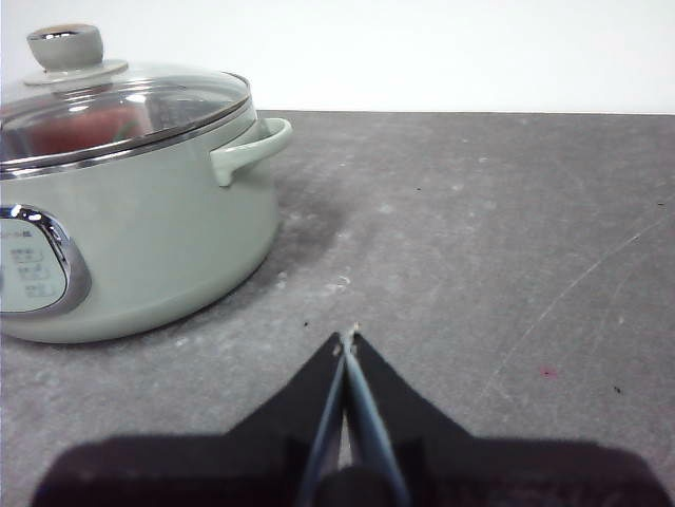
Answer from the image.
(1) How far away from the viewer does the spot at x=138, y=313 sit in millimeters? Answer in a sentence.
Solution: The depth is 310mm.
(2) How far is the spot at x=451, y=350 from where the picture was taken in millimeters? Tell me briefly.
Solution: 307mm, roughly.
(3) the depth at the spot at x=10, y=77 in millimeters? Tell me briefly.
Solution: 986mm from the camera.
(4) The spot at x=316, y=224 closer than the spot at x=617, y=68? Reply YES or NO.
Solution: YES
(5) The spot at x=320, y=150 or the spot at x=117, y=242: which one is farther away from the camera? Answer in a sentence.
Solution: The spot at x=320, y=150 sits farther back.
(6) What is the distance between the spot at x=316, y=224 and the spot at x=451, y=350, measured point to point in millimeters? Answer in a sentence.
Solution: I get 210mm.
